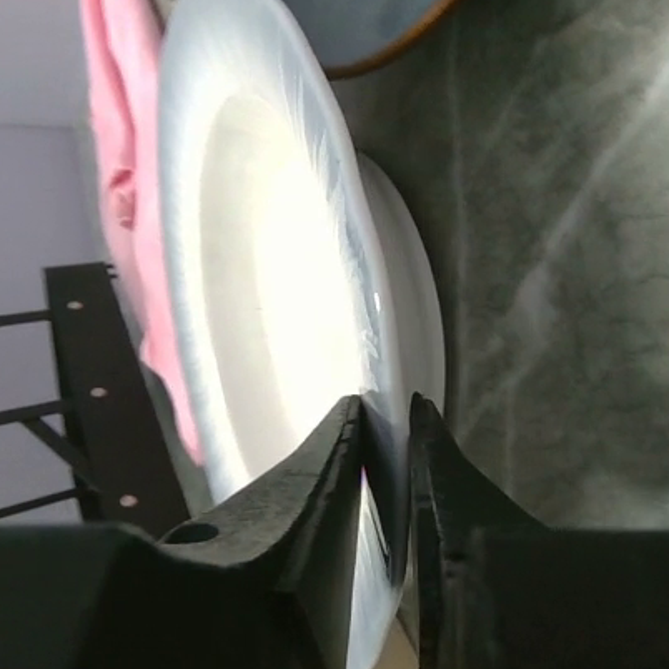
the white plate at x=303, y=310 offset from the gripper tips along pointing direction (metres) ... 0.074
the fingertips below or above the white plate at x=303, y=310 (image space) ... below
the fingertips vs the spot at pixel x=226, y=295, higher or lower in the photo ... lower
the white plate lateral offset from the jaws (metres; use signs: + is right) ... -0.033
